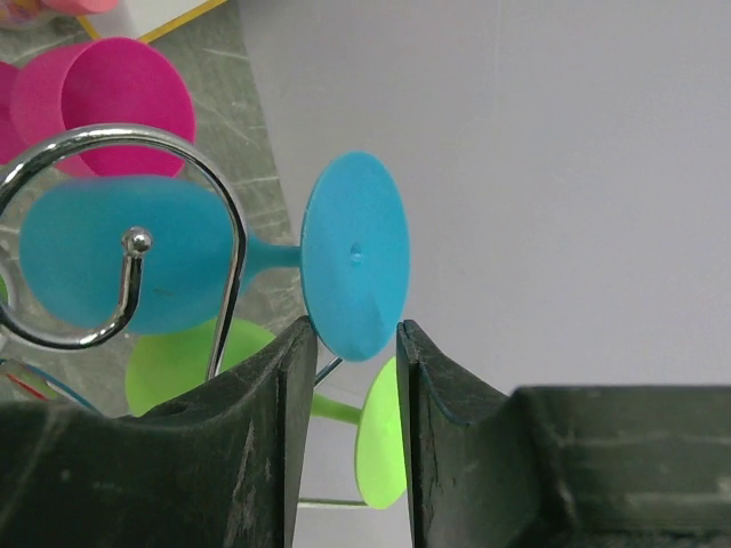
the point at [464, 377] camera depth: 9 cm
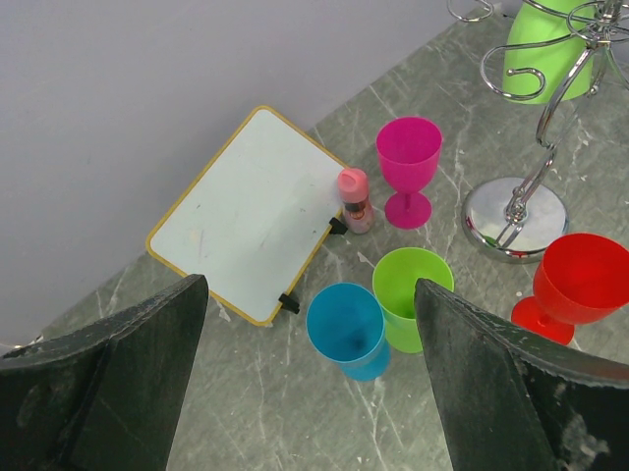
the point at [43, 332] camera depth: 67 cm
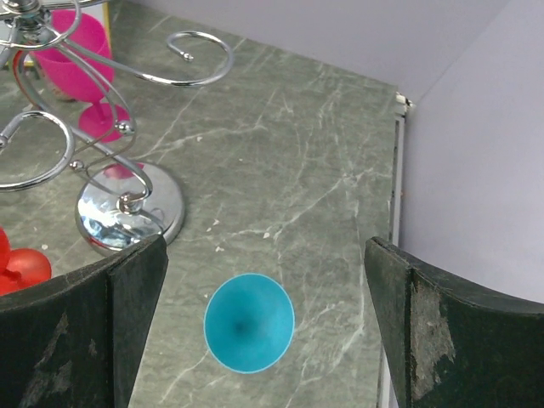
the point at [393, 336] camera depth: 11 cm
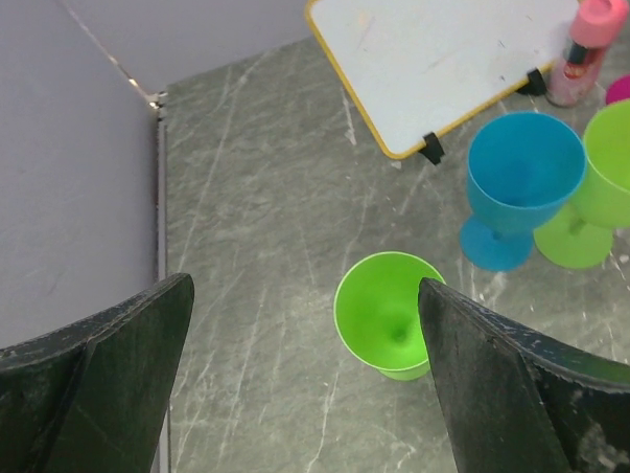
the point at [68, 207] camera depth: 44 cm
